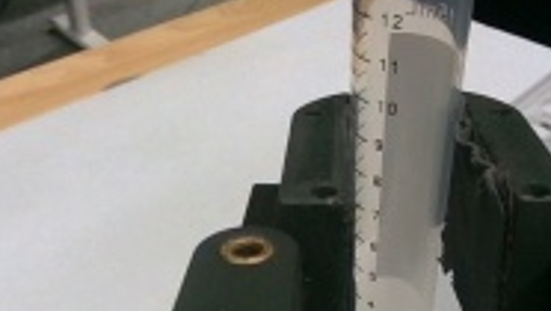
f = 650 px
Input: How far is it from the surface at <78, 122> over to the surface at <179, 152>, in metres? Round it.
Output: Estimated: 0.07 m.
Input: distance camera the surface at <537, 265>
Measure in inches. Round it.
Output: Depth: 3 in.
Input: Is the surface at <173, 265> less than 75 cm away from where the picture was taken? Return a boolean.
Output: true
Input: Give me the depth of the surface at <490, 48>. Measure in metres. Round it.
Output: 0.49 m, roughly.
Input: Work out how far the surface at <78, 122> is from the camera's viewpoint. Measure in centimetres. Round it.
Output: Close to 41 cm.
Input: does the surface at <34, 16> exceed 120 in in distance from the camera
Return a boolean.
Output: false
